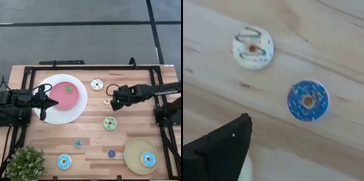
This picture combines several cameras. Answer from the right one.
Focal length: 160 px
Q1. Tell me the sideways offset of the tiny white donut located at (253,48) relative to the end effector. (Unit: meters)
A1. Estimate: 0.056 meters to the left.

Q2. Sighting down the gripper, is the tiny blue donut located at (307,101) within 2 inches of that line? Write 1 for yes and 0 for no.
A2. 1

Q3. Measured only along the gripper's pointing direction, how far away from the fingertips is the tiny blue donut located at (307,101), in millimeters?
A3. Looks like 72 millimeters.

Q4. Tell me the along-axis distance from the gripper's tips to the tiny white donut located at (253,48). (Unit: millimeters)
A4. Estimated 95 millimeters.

